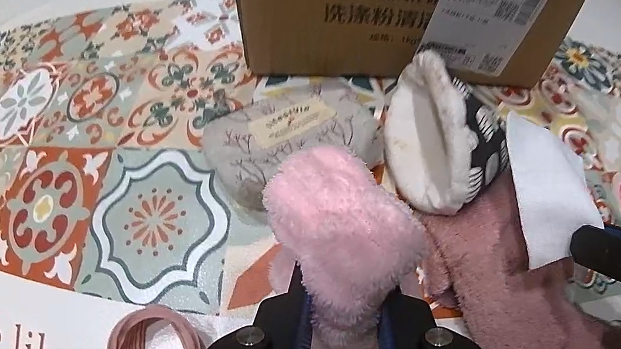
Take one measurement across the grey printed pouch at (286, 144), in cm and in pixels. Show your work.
Real size ≈ 9.0 cm
Edge pixels: (216, 172), (370, 113)
Apparent size = √((370 - 216)² + (172 - 113)²) = 165 px
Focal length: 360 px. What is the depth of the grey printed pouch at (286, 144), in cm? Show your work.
Depth = focal length × real size / apparent size = 360 × 9.0 / 165 = 19.6 cm
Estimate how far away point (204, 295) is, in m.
0.17
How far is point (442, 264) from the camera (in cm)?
17.1
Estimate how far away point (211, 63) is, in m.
0.26
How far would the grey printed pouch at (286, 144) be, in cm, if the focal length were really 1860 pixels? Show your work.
Depth = focal length × real size / apparent size = 1860 × 9.0 / 165 = 101.5 cm
